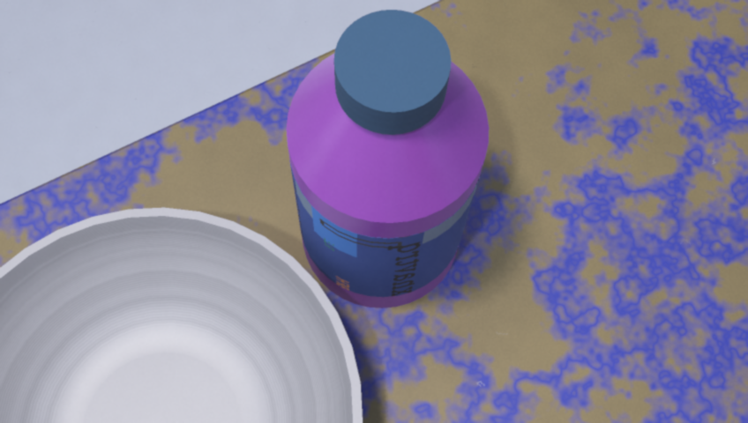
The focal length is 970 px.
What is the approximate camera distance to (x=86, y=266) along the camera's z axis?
338mm

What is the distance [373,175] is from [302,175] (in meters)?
0.024

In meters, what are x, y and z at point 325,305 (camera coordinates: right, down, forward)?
(-0.016, 0.031, 0.319)

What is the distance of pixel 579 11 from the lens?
0.407 meters

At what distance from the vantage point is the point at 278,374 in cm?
34.1

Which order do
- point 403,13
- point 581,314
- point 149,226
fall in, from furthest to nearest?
1. point 581,314
2. point 149,226
3. point 403,13

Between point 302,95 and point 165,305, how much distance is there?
0.358 feet

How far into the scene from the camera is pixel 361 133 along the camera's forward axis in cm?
26.0

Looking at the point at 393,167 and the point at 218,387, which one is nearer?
the point at 393,167

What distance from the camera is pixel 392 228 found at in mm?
280

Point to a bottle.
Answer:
(385, 159)

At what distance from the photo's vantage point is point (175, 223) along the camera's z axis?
33.1 cm

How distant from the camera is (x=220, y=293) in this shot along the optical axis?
13.62 inches

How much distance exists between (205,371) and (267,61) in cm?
103.1

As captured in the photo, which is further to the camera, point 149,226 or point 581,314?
point 581,314

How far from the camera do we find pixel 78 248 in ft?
1.090

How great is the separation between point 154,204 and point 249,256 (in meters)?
0.059

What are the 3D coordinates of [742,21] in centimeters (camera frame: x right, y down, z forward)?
(15.4, -7.9, 40.6)
